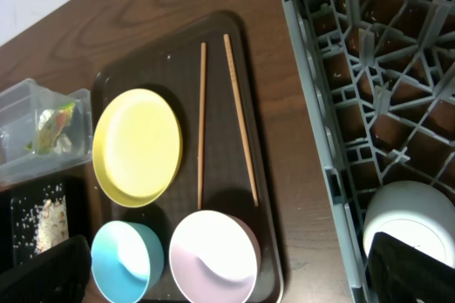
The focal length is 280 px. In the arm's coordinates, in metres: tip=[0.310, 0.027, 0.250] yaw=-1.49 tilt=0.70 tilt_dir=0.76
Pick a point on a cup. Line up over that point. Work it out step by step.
Cup: at (126, 248)
Spot straight below the gripper: (330, 205)
Gap right in the picture ≈ -0.307 m
Gap up in the picture ≈ -0.083 m
Picture right, in the arm's axes = (cos(yaw), sin(yaw)) = (cos(-1.49), sin(-1.49)) = (0.081, -0.997)
Picture up, in the arm's axes = (-sin(yaw), cos(yaw)) = (0.997, 0.081)
Move = gap right × picture right + gap up × picture up = -0.307 × (0.081, -0.997) + (-0.083) × (0.997, 0.081) = (-0.108, 0.299) m
Target = tip + move = (0.310, 0.027) + (-0.108, 0.299) = (0.202, 0.326) m
Distance to move = √((-0.108)² + 0.299²) = 0.318 m
Lined up before moving (within 0.02 m)? 0.318 ≥ 0.02, so no
